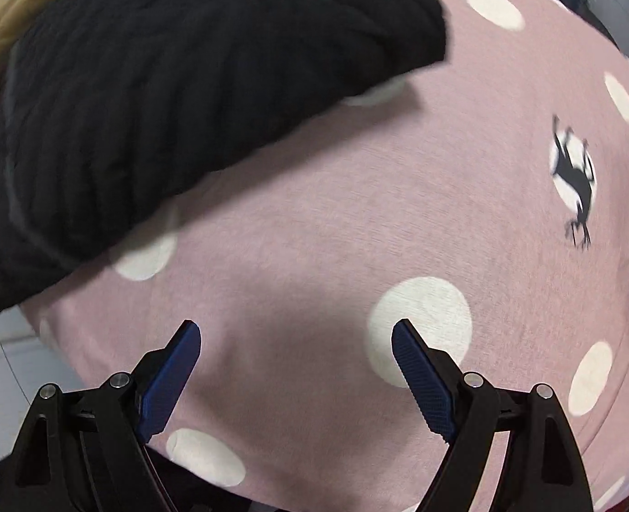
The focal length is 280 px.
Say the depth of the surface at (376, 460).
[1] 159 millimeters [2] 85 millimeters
[1]
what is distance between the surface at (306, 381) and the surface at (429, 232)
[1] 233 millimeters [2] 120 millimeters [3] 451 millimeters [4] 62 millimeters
[2]
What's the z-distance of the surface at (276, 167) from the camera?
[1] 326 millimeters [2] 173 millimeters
[2]
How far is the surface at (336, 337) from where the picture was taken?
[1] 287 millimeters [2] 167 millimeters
[2]
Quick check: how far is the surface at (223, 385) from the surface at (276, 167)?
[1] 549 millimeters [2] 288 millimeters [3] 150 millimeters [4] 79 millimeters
[3]
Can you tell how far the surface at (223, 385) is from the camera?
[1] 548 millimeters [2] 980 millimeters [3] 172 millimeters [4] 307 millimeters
[3]
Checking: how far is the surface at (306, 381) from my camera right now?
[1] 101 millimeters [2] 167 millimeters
[2]
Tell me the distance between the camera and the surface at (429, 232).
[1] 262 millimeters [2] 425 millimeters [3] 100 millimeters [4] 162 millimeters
[4]
